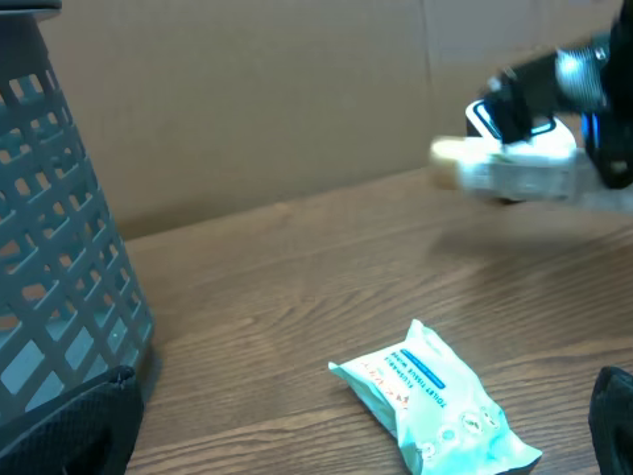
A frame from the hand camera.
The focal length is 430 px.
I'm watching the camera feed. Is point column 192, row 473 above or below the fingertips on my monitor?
Below
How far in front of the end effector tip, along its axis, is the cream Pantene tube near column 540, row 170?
Approximately 25.7 centimetres
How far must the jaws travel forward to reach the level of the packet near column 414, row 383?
Approximately 12.5 centimetres
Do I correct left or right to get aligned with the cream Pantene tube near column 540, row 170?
Right
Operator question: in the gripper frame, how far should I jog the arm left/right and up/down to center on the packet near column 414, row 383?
3.4 centimetres right, then 12.1 centimetres down
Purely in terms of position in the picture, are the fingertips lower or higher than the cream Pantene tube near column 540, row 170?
Lower
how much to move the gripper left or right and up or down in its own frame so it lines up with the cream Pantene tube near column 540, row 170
14.3 centimetres right, then 2.8 centimetres down
